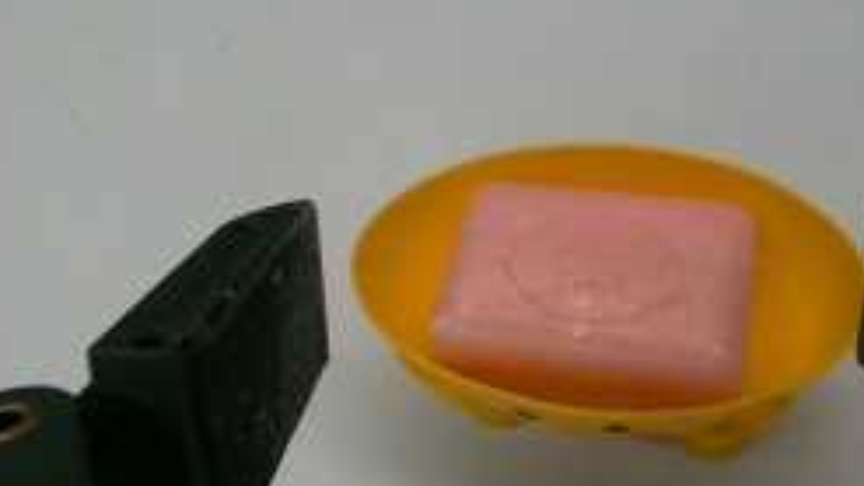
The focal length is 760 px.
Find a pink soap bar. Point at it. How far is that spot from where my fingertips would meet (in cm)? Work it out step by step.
Where the fingertips would meet: at (590, 278), depth ≈ 11.2 cm
Pink soap bar: at (589, 316), depth ≈ 17.8 cm
Forward = object depth - fingertip depth = 17.8 - 11.2 = 6.6 cm
Right of the fingertips ≈ 0.5 cm
Down from the fingertips ≈ 1.4 cm
Distance = √(forward² + right² + down²) = √(6.6² + 0.5² + 1.4²) = 6.8 cm
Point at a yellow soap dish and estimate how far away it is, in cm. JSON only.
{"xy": [806, 263], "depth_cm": 18.9}
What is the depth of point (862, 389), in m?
0.214
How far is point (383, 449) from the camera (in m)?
0.227
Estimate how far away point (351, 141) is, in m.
0.302
